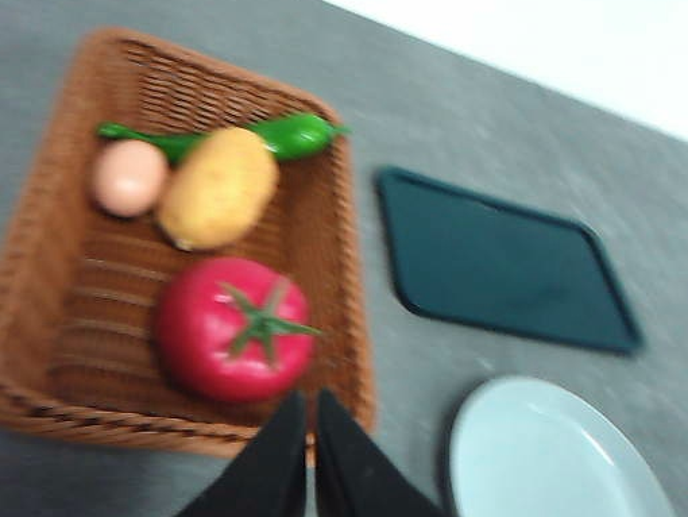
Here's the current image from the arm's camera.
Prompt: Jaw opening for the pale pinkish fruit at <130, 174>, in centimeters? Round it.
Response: I'd put it at 4 cm.

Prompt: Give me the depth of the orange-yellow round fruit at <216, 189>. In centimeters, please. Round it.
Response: 36 cm.

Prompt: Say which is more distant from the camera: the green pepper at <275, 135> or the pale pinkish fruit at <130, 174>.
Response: The more distant is the green pepper.

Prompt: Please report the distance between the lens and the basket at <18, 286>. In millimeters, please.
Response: The basket at <18, 286> sits about 284 mm away.

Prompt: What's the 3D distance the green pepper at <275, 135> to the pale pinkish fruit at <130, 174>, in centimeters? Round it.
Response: The distance is about 12 cm.

